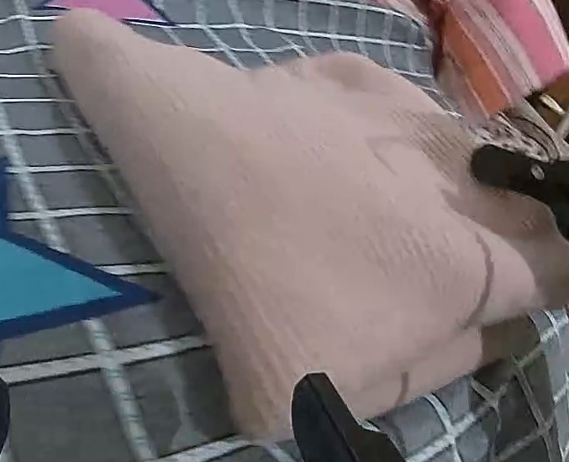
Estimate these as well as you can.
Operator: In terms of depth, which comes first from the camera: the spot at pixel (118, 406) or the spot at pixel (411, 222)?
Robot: The spot at pixel (118, 406) is closest.
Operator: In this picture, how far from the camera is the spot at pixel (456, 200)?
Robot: 8.8 in.
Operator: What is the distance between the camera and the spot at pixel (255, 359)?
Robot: Around 6.0 in.
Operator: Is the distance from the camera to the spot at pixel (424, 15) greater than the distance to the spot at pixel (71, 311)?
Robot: yes
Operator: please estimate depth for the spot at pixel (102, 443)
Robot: Roughly 5.2 in.
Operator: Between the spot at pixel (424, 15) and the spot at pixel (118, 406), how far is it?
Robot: Roughly 27.7 in.
